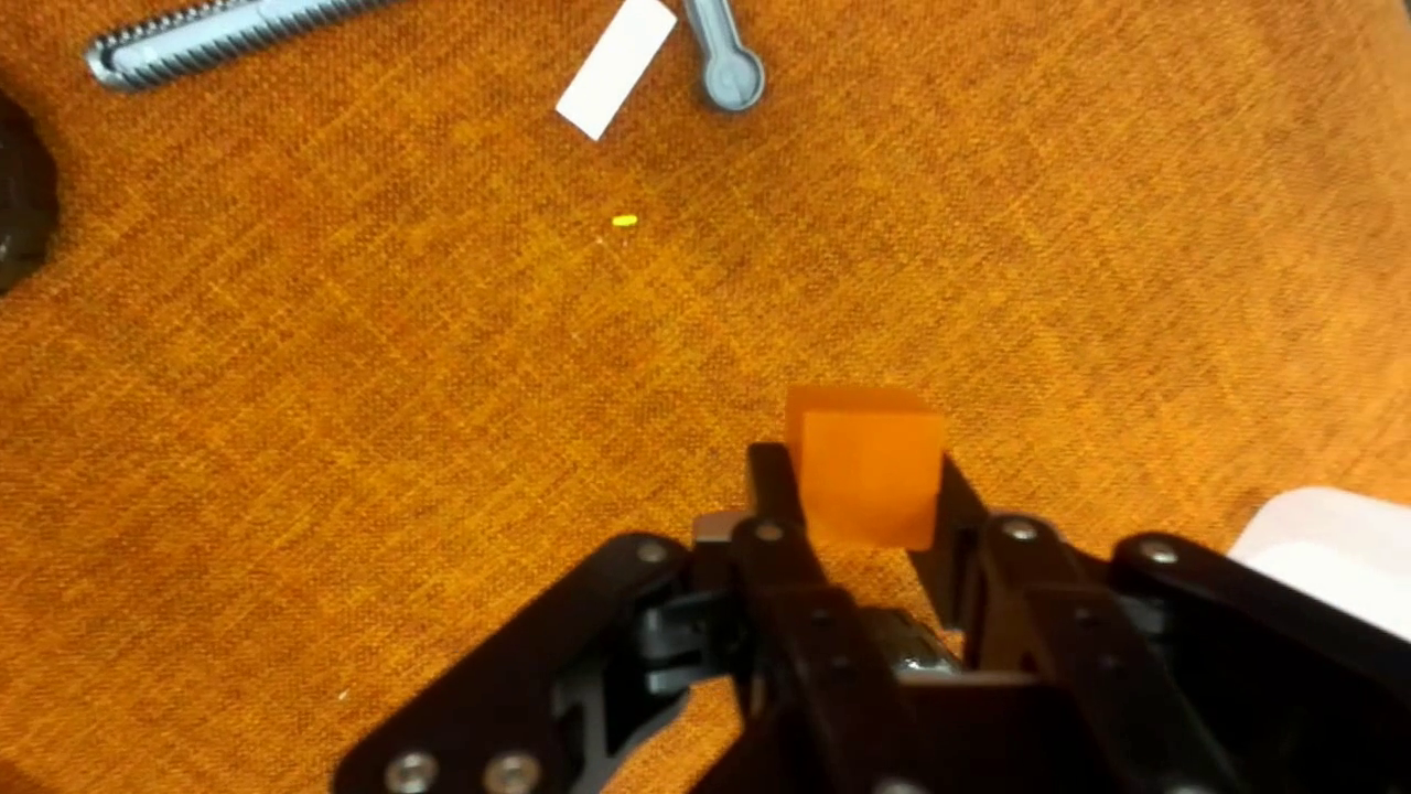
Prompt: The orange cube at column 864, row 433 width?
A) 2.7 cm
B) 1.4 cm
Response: A)

